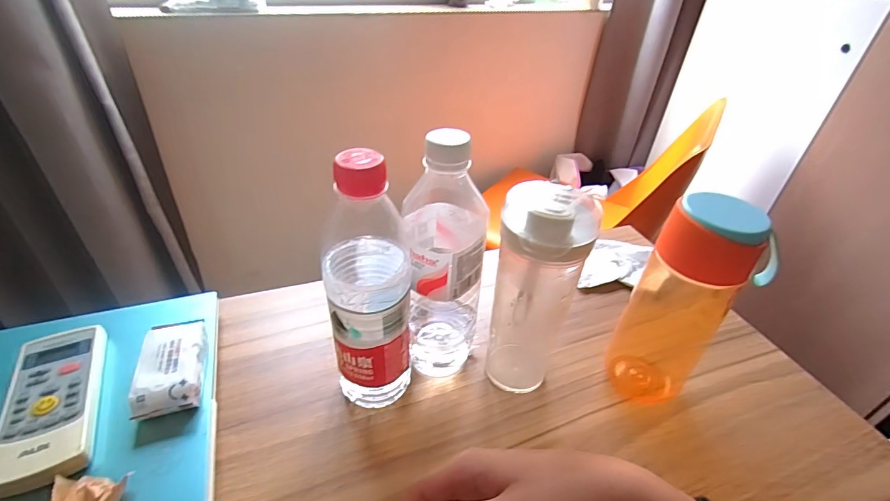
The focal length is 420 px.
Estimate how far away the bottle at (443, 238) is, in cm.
35.6
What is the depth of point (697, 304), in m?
0.316
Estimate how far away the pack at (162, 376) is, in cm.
35.1
